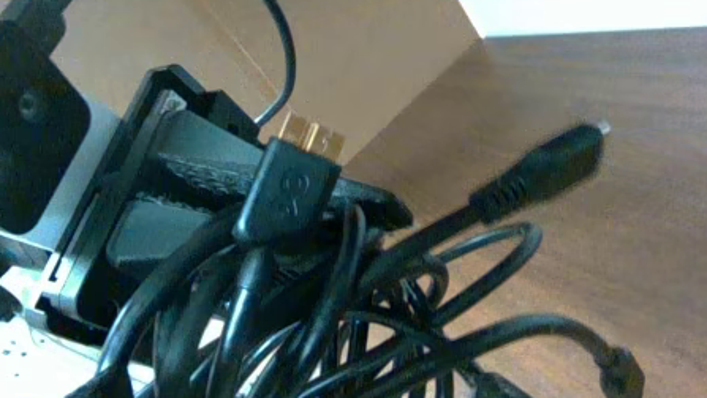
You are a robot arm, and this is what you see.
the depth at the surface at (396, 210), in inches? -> 5.6 in
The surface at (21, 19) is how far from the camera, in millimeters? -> 123 mm
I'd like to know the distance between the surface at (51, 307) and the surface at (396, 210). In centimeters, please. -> 11.0 cm
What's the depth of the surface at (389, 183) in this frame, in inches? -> 35.4 in
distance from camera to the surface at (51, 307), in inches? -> 5.9 in
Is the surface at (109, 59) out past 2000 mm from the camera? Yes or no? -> No
